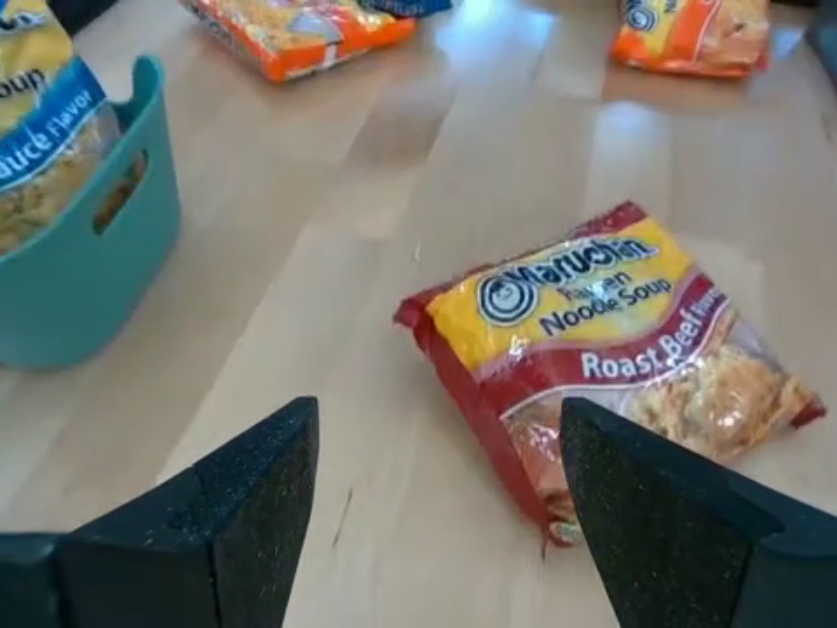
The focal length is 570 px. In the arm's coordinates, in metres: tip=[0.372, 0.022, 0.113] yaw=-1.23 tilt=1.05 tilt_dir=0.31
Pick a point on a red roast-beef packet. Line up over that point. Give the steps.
Red roast-beef packet: at (609, 356)
Going straight down, the gripper lands at: (401, 589)
Offset right in the picture ~ 0.076 m
Offset up in the picture ~ 0.068 m
Picture right, in the arm's axes = (cos(yaw), sin(yaw)) = (cos(-1.23), sin(-1.23)) = (0.334, -0.942)
Picture up, in the arm's axes = (-sin(yaw), cos(yaw)) = (0.942, 0.334)
Move = offset right * picture right + offset up * picture up = 0.076 * (0.334, -0.942) + 0.068 * (0.942, 0.334) = (0.089, -0.049) m
Target = tip + move = (0.372, 0.022) + (0.089, -0.049) = (0.461, -0.027) m
Length of the move = sqrt(0.089**2 + (-0.049)**2) = 0.102 m
Lined up to begin with (within 0.02 m)? 0.102 >= 0.02, so no
